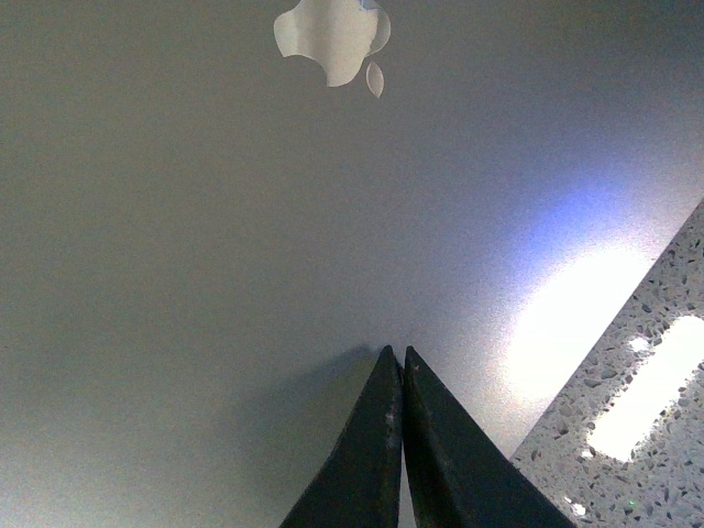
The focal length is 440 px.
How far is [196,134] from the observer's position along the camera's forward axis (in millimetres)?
106

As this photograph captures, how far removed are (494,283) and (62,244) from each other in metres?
0.103

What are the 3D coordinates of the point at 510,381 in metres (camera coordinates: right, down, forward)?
(0.038, 0.026, 0.103)

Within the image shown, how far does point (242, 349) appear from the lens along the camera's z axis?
0.102 m

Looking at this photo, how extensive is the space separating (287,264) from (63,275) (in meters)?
0.053

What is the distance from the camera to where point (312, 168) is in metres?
0.105

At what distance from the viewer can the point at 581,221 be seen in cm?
10.4

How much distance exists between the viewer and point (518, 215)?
104 millimetres

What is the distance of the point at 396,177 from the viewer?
105 mm

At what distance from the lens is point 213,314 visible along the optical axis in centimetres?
10.3

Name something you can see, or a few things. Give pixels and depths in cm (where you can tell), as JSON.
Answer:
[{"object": "logo", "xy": [330, 35]}, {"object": "lid", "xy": [220, 242], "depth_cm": 10.4}]

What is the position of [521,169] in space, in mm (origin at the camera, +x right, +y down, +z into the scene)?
(41, -24, 105)

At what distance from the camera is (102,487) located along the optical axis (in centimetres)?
9.8

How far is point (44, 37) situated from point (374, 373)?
0.115 metres

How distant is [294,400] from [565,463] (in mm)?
81
